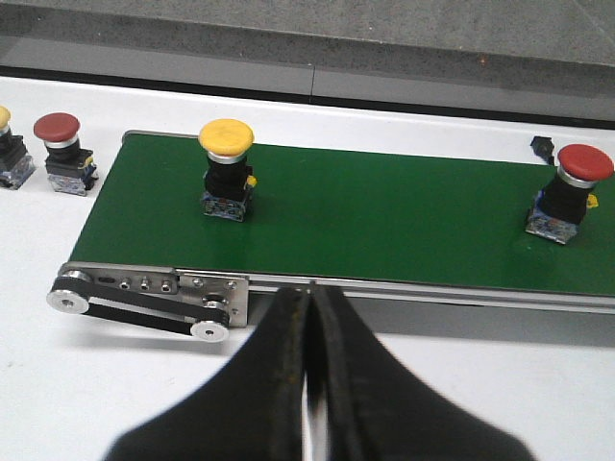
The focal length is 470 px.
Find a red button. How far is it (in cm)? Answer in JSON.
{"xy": [59, 127], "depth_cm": 41.9}
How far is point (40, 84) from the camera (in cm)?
58.8
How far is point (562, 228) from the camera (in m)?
0.377
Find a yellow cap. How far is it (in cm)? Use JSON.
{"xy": [225, 136], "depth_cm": 32.7}
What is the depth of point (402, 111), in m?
0.627
